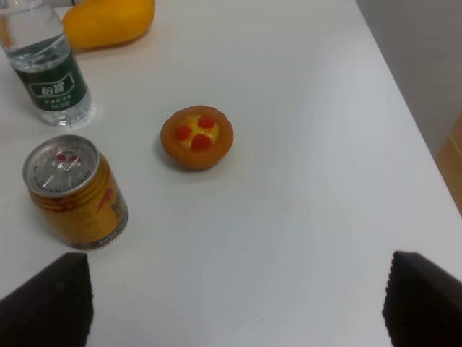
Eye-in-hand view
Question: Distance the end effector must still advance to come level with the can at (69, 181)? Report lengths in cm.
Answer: 21 cm

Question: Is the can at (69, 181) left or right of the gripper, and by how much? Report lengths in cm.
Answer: left 13 cm

